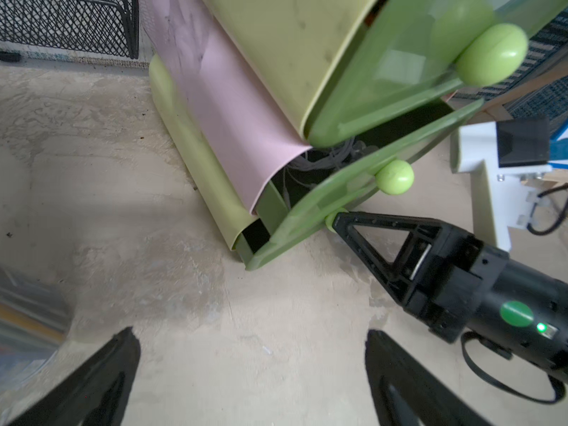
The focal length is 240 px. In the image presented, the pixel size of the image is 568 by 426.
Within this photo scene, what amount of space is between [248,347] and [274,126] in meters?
0.173

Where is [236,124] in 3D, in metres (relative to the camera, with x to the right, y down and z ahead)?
(-0.027, -0.046, 0.129)

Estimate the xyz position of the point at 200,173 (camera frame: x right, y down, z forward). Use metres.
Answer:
(-0.076, -0.034, 0.207)

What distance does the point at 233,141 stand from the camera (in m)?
0.135

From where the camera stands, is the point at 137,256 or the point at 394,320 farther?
the point at 394,320

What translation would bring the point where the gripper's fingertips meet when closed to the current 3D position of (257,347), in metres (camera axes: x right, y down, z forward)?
(-0.012, 0.060, 0.111)

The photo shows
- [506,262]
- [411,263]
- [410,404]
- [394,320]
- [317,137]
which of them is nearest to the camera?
[410,404]

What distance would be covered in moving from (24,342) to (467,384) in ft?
1.198

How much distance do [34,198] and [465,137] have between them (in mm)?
359

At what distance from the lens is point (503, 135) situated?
0.182 m

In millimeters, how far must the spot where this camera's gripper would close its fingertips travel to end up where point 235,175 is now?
92

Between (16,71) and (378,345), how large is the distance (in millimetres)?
423

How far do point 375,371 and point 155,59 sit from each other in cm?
27.6

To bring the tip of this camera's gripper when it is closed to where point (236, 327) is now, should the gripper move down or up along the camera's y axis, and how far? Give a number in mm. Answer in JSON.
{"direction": "down", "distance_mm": 45}

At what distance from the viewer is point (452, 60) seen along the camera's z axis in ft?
0.406

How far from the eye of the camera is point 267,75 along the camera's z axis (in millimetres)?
97

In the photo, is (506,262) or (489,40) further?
(506,262)

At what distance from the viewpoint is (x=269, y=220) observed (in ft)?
0.471

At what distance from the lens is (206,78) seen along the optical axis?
0.443ft

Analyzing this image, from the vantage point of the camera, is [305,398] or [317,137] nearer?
[317,137]

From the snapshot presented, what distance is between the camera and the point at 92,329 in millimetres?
169

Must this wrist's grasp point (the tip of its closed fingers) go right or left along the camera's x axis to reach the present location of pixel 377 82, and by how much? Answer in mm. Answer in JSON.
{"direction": "right", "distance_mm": 46}

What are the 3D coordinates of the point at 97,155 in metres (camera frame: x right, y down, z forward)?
(-0.196, -0.057, 0.227)

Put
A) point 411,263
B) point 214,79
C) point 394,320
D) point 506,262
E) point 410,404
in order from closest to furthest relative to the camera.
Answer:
point 410,404 < point 214,79 < point 506,262 < point 411,263 < point 394,320

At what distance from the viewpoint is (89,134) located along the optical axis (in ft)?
0.766

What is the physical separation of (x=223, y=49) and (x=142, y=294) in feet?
0.604

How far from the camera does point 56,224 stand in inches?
7.40
